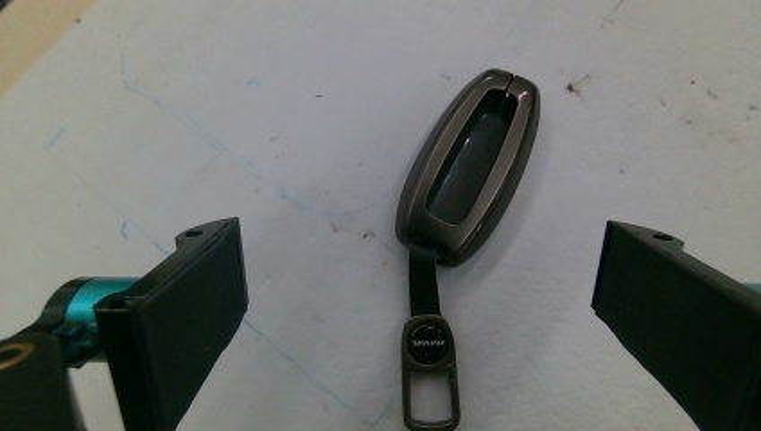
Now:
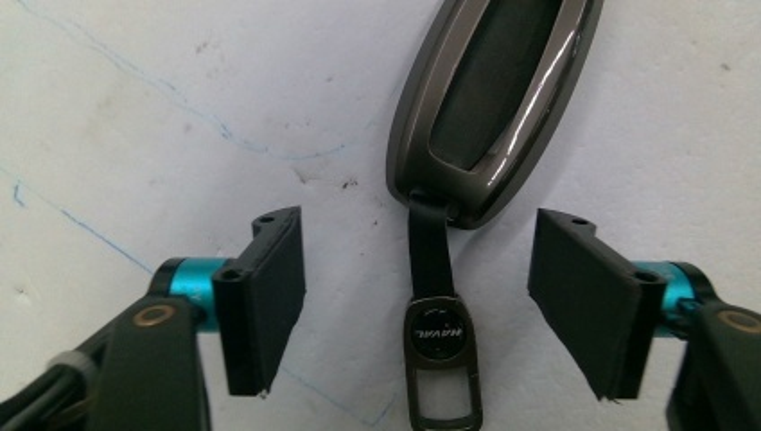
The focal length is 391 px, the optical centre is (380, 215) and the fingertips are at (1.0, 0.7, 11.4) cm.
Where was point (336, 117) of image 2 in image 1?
[362, 189]
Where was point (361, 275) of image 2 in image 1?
[372, 301]
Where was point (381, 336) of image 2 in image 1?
[384, 350]
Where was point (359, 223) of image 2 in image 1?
[374, 263]
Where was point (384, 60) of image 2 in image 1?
[398, 154]
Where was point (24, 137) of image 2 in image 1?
[138, 189]
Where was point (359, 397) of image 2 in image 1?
[364, 400]
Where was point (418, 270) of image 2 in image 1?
[414, 296]
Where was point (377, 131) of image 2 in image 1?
[390, 200]
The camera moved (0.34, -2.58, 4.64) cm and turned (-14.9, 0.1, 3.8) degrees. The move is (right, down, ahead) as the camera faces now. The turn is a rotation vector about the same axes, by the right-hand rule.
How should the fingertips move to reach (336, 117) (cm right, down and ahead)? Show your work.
Same point in image 1: (362, 189)
Lens distortion: small
Without the rotation = (362, 189) rotated by (14.9, -0.1, -3.8) degrees = (355, 84)
Parallax in y = 84 - 117 = -33 px
Pixels from centre = 84 - 215 = -131 px
Depth = (focal length * move down - pixels from centre * move ahead) / parallax = (391 * (-2.58) - (-131) * 4.64) / (-33) = (-1008.78 - (-607.84)) / (-33) = -400.94 / (-33) = 12.1 cm
Right of the camera = (x - centre x) * depth / focal length = (336 - 380) * 12.1 / 391 = -1.4 cm
Down from the camera = (y - centre y) * depth / focal length = (117 - 215) * 12.1 / 391 = -3.0 cm
From the fingertips = (right, down, depth) - fingertips = (-1.4, -3.0, 12.1) - (1.0, 0.7, 11.4) = (-2.4, -3.7, 0.7) cm
Would closing now pinch that exact spot? no
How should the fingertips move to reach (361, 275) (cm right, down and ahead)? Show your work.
Same point in image 1: (372, 301)
Lens distortion: small
Without the rotation = (372, 301) rotated by (14.9, -0.1, -3.8) degrees = (374, 198)
Parallax in y = 198 - 275 = -77 px
Pixels from centre = 198 - 215 = -17 px
Depth = (focal length * move down - pixels from centre * move ahead) / parallax = (391 * (-2.58) - (-17) * 4.64) / (-77) = (-1008.78 - (-78.88)) / (-77) = -929.9 / (-77) = 12.1 cm
Right of the camera = (x - centre x) * depth / focal length = (361 - 380) * 12.1 / 391 = -0.6 cm
Down from the camera = (y - centre y) * depth / focal length = (275 - 215) * 12.1 / 391 = 1.9 cm
From the fingertips = (right, down, depth) - fingertips = (-0.6, 1.9, 12.1) - (1.0, 0.7, 11.4) = (-1.6, 1.2, 0.7) cm
Would closing now pinch that exact spot? maybe
